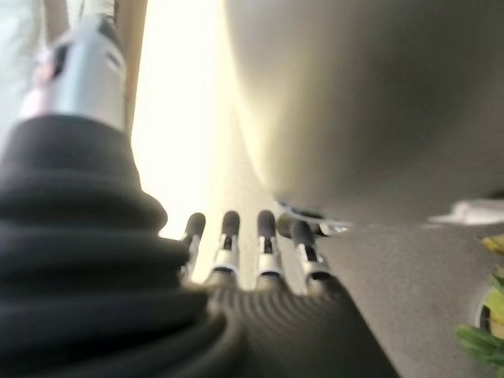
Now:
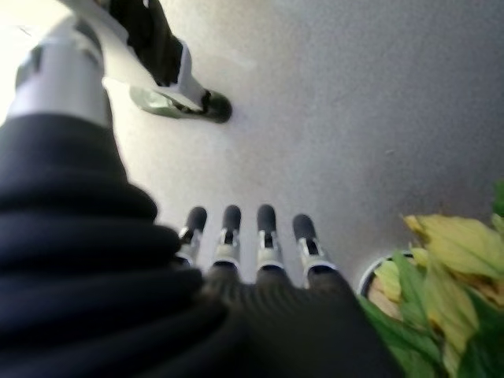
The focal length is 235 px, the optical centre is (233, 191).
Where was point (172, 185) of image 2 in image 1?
[253, 248]
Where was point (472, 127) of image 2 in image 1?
out of view
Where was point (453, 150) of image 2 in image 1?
out of view
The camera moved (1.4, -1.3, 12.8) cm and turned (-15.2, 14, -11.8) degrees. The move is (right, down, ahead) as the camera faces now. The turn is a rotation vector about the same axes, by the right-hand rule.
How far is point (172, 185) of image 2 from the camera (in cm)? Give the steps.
Same point in image 1: (253, 248)
Lens distortion: small
With the camera's turn undone = (253, 248) rotated by (15.2, -14, 11.8) degrees = (190, 182)
Disparity in x = 190 - 172 = 18 px
Pixels from centre = 190 - 233 = -43 px
Depth = (focal length * move right - pixels from centre * move ahead) / disparity = (235 * 1.4 - (-43) * 12.8) / 18 = (329 - (-550.4)) / 18 = 879.4 / 18 = 48.9 cm
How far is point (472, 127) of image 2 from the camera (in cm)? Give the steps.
Same point in image 1: out of view, so can't triangulate
Depth: about 52.1 cm
